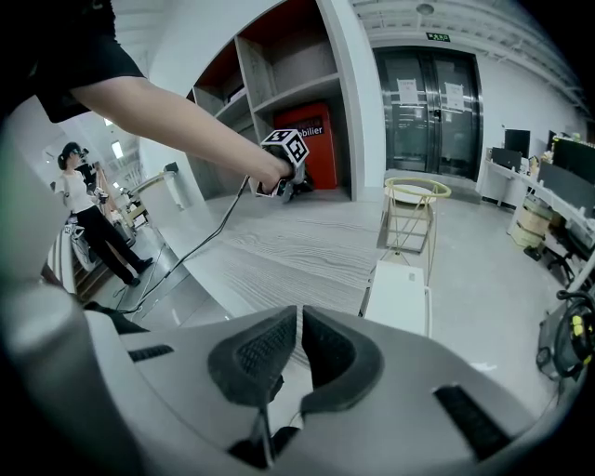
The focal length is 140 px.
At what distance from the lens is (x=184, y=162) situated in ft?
3.41

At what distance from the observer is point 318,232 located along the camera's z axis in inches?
9.41

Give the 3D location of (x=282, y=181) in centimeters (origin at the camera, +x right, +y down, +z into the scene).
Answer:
(-4.1, -12.9, 31.3)

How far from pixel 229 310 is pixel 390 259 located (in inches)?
48.43

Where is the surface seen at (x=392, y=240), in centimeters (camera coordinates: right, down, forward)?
(78.8, 2.8, 106.6)

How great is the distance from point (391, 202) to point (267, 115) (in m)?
0.99

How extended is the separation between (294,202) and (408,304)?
63.8 centimetres

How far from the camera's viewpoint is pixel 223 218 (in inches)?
15.98

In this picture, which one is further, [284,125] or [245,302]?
[284,125]

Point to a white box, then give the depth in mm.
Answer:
(401,298), 522 mm

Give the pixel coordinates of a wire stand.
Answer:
(412, 208)

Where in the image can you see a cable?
(204,242)

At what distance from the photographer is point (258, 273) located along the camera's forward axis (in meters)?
0.18

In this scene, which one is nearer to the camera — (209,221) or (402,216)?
(209,221)

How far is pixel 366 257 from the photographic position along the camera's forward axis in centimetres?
17.1

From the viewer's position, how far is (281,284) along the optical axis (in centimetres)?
16.3

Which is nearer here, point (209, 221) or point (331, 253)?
point (331, 253)

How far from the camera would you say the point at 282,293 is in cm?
15.3

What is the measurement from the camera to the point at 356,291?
0.444ft

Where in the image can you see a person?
(88, 208)

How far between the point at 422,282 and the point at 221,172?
4.145 ft
